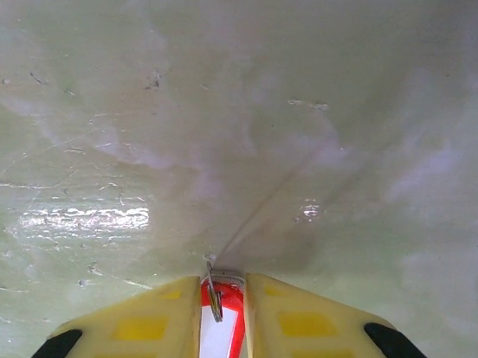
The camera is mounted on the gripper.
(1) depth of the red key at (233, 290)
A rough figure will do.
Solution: 11 cm.
